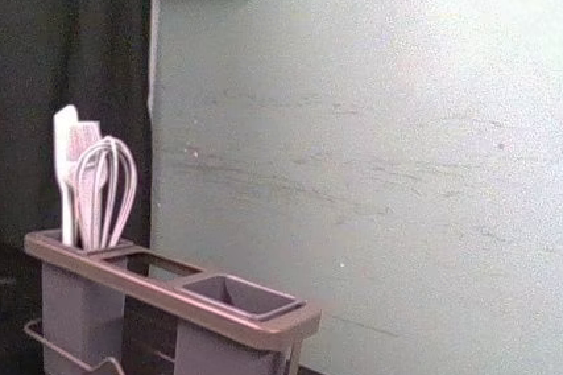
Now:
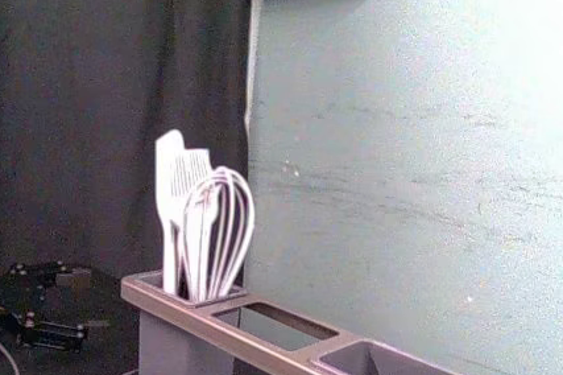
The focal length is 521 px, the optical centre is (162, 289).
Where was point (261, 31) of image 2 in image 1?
[161, 20]
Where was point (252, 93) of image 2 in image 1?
[154, 78]
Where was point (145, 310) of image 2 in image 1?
[46, 261]
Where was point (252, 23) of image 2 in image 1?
[153, 11]
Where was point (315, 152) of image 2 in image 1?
[212, 134]
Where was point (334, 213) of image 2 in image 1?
[229, 190]
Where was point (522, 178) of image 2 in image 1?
[379, 160]
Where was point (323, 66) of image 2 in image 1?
[218, 55]
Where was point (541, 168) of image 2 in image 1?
[393, 151]
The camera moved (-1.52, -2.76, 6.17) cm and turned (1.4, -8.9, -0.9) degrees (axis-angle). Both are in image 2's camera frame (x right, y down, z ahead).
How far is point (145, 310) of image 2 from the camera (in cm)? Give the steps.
Match in image 1: (46, 261)
Lens distortion: small
Corrected for the turn = (46, 261) rotated by (-1.4, 8.9, 0.9) degrees = (129, 273)
Shift in y = 273 - 310 = -37 px
Pixels from centre = 273 - 289 = -16 px
Depth = (focal length × move down - pixels from centre × move ahead) / shift = (521 × (-2.76) - (-16) × 6.17) / (-37) = (-1437.96 - (-98.72)) / (-37) = -1339.24 / (-37) = 36.2 cm
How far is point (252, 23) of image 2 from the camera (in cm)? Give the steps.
Match in image 1: (153, 11)
Lens distortion: small
Corrected for the turn = (153, 11) rotated by (-1.4, 8.9, 0.9) degrees = (238, 25)
Shift in x = 238 - 252 = -14 px
Pixels from centre = 238 - 162 = 76 px
Depth = (focal length × move right - pixels from centre × move ahead) / shift = (521 × (-1.52) - 76 × 6.17) / (-14) = (-791.92 - 468.92) / (-14) = -1260.84 / (-14) = 90.1 cm
